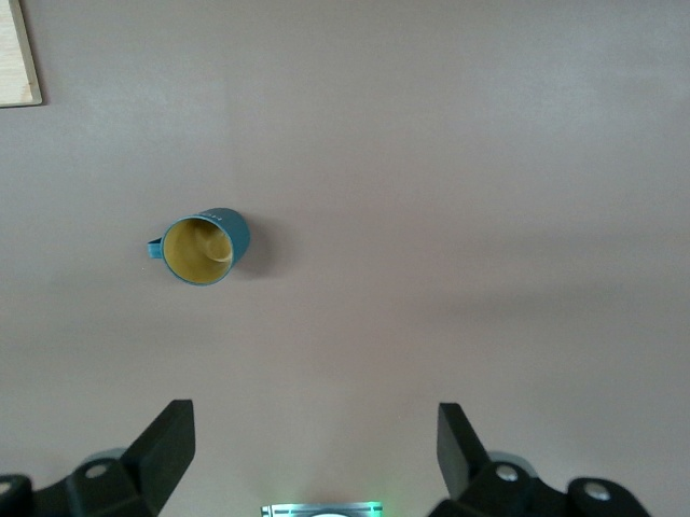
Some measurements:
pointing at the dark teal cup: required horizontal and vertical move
Left 0.182 m; up 0.029 m

